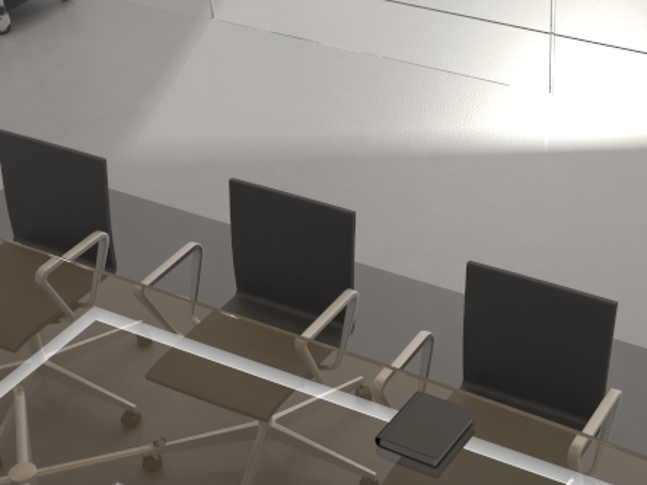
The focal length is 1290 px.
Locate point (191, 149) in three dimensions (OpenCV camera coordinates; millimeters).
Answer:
(-552, -393, 5615)

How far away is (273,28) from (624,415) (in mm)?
3217

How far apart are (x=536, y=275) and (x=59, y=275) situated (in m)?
1.81

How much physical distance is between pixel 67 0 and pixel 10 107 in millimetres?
1166

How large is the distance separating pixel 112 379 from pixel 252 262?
0.78 metres

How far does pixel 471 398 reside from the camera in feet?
9.97

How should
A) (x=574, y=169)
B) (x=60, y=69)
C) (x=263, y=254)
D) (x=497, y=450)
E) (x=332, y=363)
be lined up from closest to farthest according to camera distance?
(x=497, y=450) < (x=332, y=363) < (x=263, y=254) < (x=574, y=169) < (x=60, y=69)

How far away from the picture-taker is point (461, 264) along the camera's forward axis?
475 cm

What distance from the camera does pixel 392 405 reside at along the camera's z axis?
3041 millimetres

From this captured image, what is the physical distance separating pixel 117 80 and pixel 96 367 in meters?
3.15

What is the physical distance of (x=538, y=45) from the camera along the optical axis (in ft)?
18.7

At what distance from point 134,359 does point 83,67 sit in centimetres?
333

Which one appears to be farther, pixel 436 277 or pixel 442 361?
pixel 436 277

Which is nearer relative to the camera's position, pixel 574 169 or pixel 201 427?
pixel 201 427

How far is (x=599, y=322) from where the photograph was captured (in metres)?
3.20

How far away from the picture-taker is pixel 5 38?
21.9 feet

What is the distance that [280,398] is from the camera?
3.10m

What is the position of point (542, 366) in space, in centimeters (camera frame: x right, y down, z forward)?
(58, 33, 336)

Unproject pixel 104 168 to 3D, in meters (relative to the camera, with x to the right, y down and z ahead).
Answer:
(-0.65, -0.22, 3.97)

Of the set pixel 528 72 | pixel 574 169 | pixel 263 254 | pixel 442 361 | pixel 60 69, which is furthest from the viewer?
pixel 60 69

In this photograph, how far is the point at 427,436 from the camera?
9.50ft

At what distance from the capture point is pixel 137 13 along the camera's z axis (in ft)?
22.4
